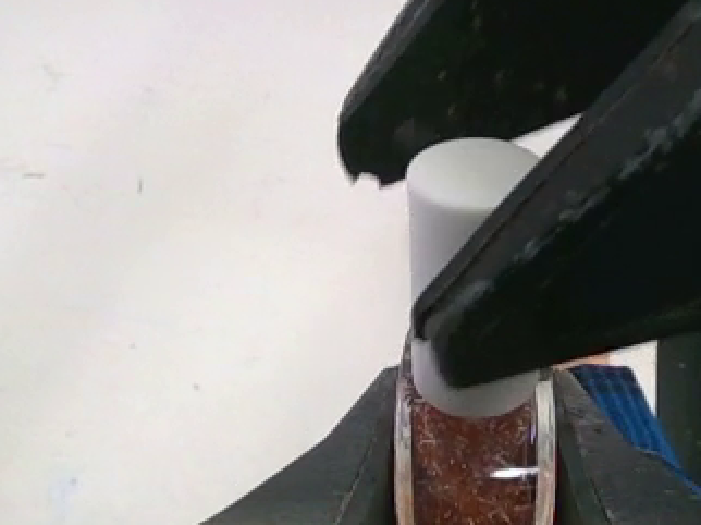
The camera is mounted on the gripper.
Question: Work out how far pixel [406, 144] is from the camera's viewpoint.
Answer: 11.2 cm

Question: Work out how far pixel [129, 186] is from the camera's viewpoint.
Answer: 58.7 cm

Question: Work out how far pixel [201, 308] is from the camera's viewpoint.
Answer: 52.3 cm

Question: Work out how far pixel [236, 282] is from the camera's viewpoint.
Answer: 53.6 cm

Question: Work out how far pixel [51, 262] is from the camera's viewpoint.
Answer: 54.5 cm

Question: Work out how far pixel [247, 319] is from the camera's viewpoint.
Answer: 51.8 cm

